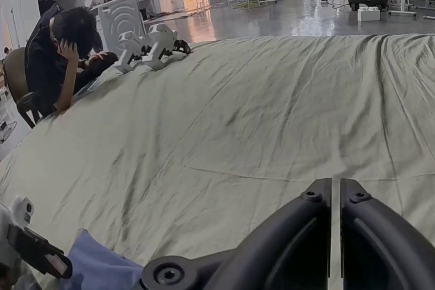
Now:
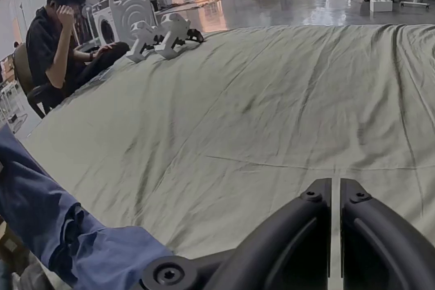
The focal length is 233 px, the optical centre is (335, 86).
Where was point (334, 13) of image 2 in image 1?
[323, 22]
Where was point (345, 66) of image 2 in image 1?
[329, 78]
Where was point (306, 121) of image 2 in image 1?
[288, 133]
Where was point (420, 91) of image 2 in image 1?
[402, 102]
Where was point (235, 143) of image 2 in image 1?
[219, 155]
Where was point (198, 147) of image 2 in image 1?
[183, 159]
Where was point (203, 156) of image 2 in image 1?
[188, 168]
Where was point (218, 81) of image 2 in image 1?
[204, 93]
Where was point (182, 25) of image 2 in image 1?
[169, 36]
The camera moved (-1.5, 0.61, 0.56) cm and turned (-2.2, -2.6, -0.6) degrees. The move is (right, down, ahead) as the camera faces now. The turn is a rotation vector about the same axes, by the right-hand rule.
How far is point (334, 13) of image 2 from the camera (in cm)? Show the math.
Same point in image 1: (323, 22)
Lens distortion: small
Without the rotation = (323, 22) rotated by (2.2, 2.6, 0.6) degrees = (334, 12)
Shift in y = 12 - 13 = -1 px, too small to triangulate
Depth by eye: about 349.0 cm
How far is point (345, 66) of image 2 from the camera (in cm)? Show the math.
Same point in image 1: (329, 78)
Lens distortion: small
Without the rotation = (329, 78) rotated by (2.2, 2.6, 0.6) degrees = (340, 69)
Shift in x = 340 - 345 = -5 px, too small to triangulate
Depth by eye: about 62.9 cm
